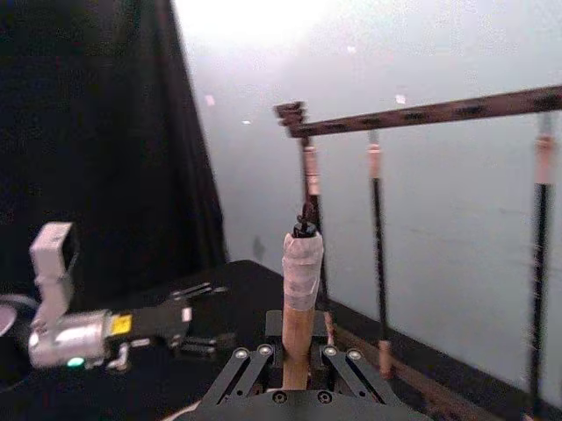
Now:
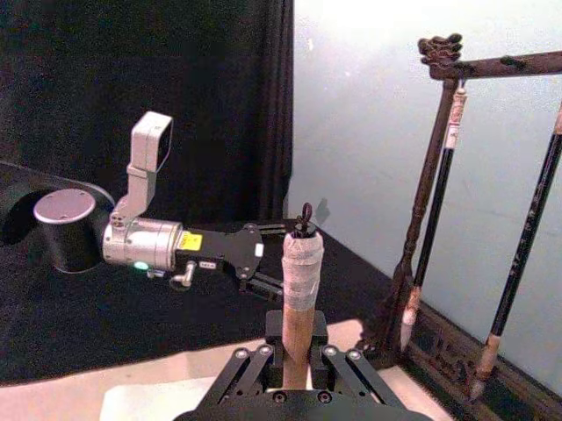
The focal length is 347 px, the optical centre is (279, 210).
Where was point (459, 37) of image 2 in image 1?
[300, 103]
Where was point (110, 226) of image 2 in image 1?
[33, 335]
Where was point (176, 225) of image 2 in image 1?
[102, 313]
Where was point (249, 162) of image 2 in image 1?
[181, 217]
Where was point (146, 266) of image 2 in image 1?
[81, 360]
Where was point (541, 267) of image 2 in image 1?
[430, 262]
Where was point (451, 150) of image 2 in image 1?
[316, 196]
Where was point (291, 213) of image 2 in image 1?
[232, 255]
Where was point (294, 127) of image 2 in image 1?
[215, 175]
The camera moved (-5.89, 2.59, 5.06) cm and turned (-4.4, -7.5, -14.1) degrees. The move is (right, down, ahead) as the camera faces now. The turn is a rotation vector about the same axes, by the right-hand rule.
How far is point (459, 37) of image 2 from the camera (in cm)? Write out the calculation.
In image 1: (300, 103)
Lens distortion: small
With the camera's turn undone = (300, 103) rotated by (4.4, 7.5, 14.1) degrees = (377, 85)
Disparity in x = 377 - 459 = -82 px
Pixels from centre = 377 - 279 = 98 px
Depth = (focal length * move right - pixels from centre * move ahead) / disparity = (347 * (-5.89) - 98 * 5.06) / (-82) = (-2043.83 - 495.88) / (-82) = -2539.71 / (-82) = 31.0 cm
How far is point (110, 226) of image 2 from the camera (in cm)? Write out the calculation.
In image 1: (33, 335)
Lens distortion: small
With the camera's turn undone = (33, 335) rotated by (4.4, 7.5, 14.1) degrees = (82, 245)
Disparity in x = 82 - 110 = -28 px
Pixels from centre = 82 - 279 = -197 px
Depth = (focal length * move right - pixels from centre * move ahead) / disparity = (347 * (-5.89) - (-197) * 5.06) / (-28) = (-2043.83 - (-996.82)) / (-28) = -1047.01 / (-28) = 37.4 cm
